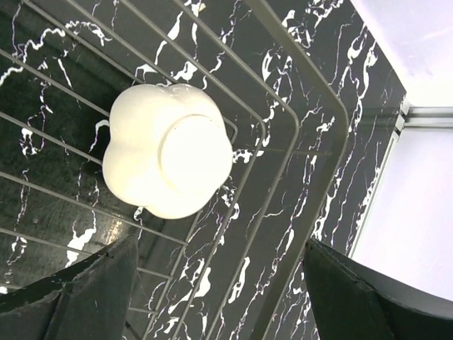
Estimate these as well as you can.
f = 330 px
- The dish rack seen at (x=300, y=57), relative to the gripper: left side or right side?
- From what I can see, right.
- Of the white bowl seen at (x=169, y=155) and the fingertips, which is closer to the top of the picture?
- The white bowl seen at (x=169, y=155) is nearer the top of the picture than the fingertips.
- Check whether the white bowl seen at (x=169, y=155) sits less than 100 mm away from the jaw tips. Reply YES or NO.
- YES
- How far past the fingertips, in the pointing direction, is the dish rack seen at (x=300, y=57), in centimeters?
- The dish rack seen at (x=300, y=57): 9 cm.
